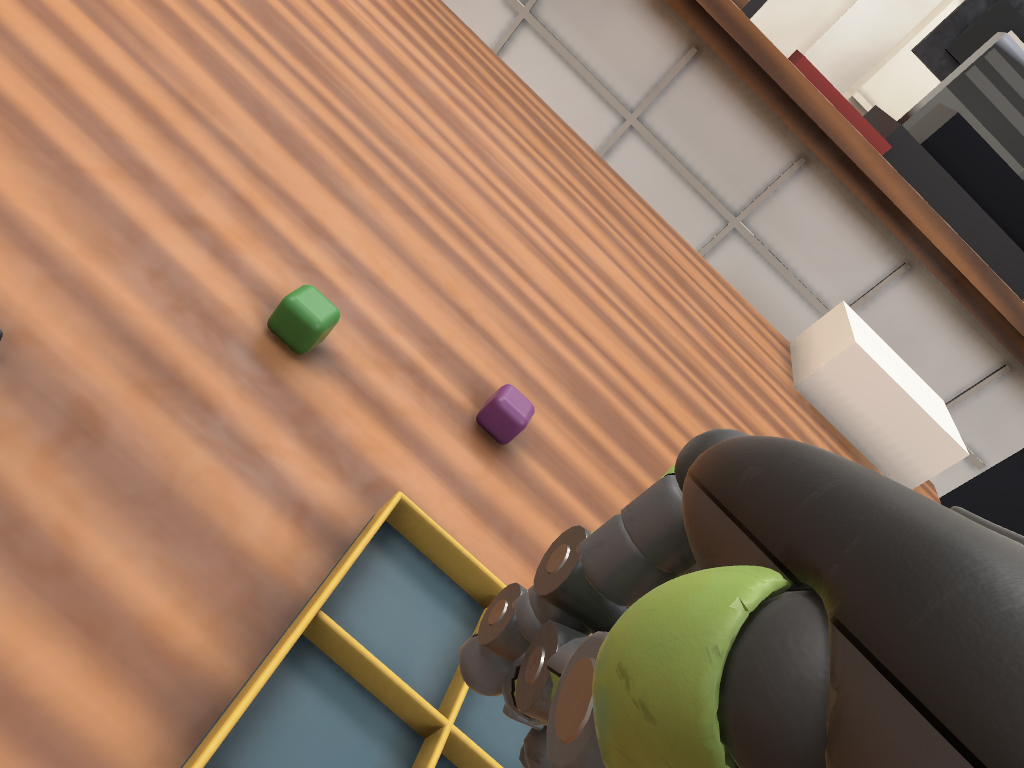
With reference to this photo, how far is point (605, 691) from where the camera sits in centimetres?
10.2

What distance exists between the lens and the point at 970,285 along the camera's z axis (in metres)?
1.149

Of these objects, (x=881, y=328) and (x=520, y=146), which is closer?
(x=520, y=146)

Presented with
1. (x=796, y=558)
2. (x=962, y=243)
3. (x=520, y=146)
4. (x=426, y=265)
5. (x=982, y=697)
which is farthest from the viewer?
(x=962, y=243)

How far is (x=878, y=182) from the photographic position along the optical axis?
42.89 inches

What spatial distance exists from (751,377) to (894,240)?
538 millimetres

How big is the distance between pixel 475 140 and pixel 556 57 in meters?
0.571

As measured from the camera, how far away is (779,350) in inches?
40.00

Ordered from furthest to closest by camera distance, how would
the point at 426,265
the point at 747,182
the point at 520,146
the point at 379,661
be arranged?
1. the point at 747,182
2. the point at 520,146
3. the point at 426,265
4. the point at 379,661

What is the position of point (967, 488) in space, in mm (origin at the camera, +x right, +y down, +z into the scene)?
(853, 196, 1436)

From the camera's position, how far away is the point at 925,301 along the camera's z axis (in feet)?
4.077

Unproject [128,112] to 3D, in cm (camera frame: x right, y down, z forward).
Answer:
(-21.2, -15.0, 42.5)

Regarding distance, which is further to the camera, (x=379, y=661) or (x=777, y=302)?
(x=777, y=302)

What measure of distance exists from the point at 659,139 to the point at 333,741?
3.793 ft

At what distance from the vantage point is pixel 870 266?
1243 mm

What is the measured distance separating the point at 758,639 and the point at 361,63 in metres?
0.706

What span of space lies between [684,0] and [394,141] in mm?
674

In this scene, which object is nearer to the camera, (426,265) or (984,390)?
(426,265)

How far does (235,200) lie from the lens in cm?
43.8

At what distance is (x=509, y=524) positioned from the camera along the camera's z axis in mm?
415

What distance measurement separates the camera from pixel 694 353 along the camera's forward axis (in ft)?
2.582

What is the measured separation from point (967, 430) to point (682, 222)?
60.5 centimetres

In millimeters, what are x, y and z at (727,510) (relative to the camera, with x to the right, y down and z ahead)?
(31, 18, 110)
